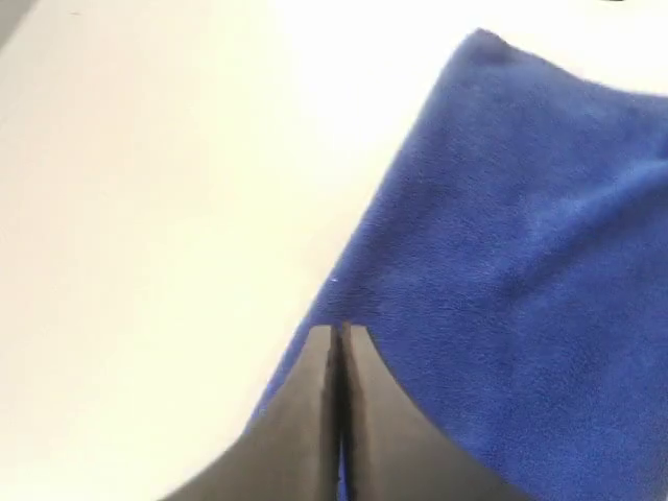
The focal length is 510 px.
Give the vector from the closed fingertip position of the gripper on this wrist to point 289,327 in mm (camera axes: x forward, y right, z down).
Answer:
(180, -27, 26)

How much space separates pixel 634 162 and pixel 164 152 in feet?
0.971

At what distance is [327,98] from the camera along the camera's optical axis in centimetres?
34.8

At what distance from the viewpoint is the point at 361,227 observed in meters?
0.303

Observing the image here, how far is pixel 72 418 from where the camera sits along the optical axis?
314 millimetres

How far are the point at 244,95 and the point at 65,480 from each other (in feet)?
0.873

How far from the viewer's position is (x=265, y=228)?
0.326m

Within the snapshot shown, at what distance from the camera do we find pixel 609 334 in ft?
0.855

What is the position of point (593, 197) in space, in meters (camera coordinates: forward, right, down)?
(0.278, 0.140, -0.016)

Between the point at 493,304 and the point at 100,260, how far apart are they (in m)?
0.254

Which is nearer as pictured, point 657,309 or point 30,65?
point 657,309

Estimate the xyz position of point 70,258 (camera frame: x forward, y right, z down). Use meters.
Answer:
(0.356, -0.180, 0.021)

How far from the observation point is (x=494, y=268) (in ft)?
0.916

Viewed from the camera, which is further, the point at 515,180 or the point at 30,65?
the point at 30,65

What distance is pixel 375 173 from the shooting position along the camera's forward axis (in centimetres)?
31.8

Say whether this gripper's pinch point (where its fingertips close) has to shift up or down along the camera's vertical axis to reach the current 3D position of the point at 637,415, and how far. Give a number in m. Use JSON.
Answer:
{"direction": "down", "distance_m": 0.057}

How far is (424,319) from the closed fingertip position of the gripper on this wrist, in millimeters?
167

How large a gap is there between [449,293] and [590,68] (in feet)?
0.534

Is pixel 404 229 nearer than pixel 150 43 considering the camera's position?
Yes

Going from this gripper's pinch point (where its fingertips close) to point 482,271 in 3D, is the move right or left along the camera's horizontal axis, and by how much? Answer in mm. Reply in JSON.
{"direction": "right", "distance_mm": 80}

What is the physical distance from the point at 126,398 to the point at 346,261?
155 mm

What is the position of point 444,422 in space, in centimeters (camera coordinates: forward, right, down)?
(26.1, 5.6, 9.8)

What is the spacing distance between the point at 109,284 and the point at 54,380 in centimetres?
6.6

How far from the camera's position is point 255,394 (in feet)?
0.954

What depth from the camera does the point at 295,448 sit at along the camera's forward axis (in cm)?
7.1
